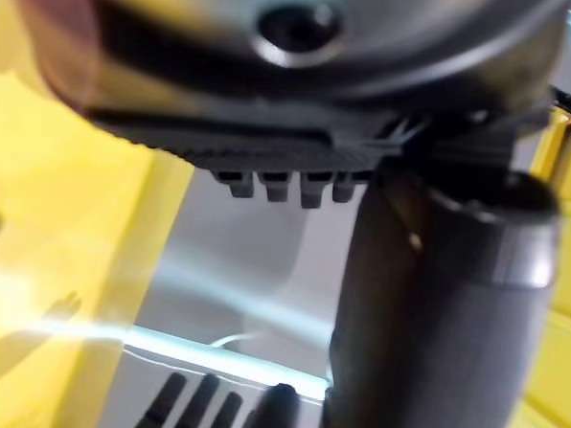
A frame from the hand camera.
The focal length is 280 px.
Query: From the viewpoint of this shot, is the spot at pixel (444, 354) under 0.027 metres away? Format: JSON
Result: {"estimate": false}
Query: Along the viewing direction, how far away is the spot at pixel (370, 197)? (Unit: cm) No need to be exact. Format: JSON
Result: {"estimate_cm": 6}
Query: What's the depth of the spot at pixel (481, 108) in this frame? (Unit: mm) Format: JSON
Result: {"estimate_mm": 49}
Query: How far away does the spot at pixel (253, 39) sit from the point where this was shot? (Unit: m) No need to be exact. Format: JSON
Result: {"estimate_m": 0.05}
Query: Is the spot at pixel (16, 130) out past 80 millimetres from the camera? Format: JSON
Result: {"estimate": true}
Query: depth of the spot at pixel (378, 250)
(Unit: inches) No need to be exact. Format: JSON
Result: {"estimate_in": 2}
